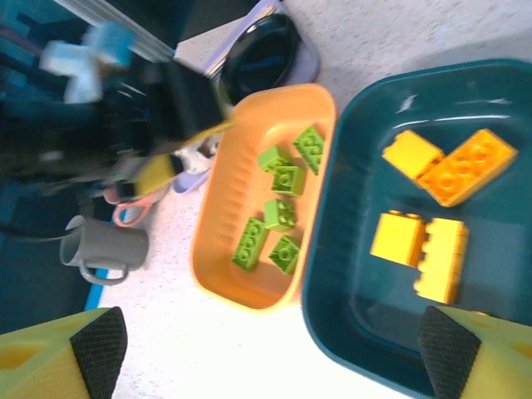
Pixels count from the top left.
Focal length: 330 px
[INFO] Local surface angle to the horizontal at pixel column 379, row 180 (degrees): 6 deg
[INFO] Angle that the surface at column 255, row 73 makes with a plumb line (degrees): 87 deg
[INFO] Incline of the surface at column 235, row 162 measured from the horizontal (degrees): 87 deg
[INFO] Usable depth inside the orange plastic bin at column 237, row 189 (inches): 2.5 in
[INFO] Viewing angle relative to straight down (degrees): 43 deg
